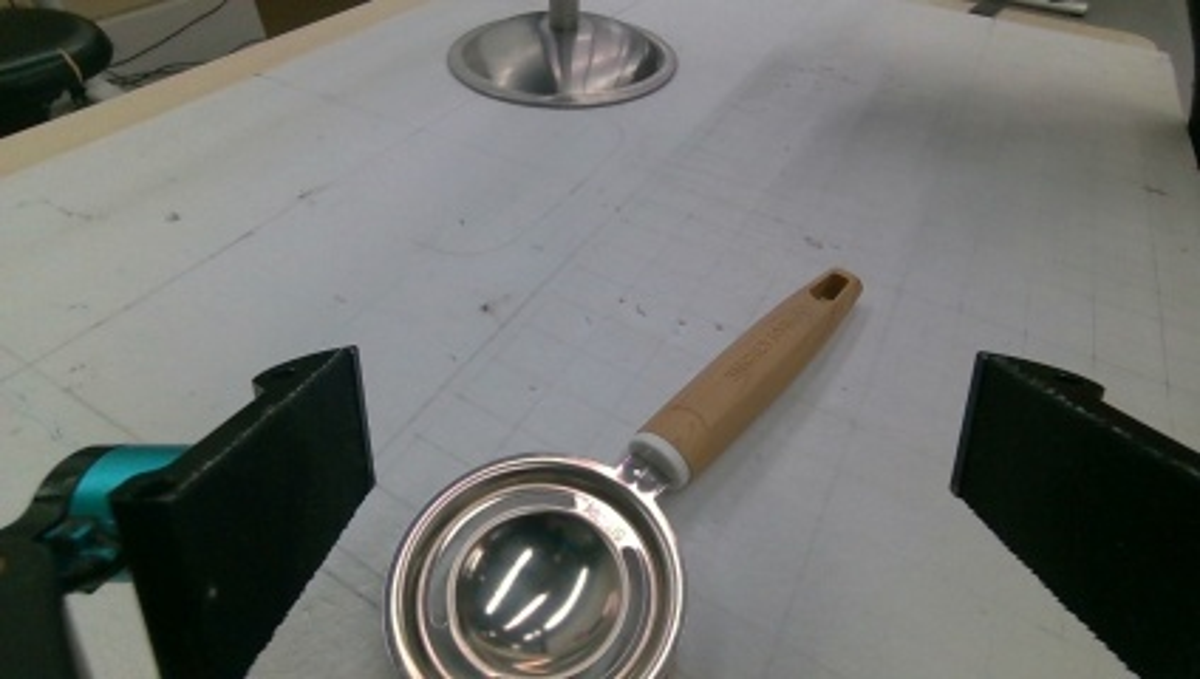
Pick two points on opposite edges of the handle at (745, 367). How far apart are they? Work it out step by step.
True span: about 2.1 cm
Endpoints: (727, 349), (773, 395)
Span in the image = sqrt((773 - 727)^2 + (395 - 349)^2) = 65 px
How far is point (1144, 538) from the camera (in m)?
0.064
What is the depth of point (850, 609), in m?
0.161
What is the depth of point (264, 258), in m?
0.250
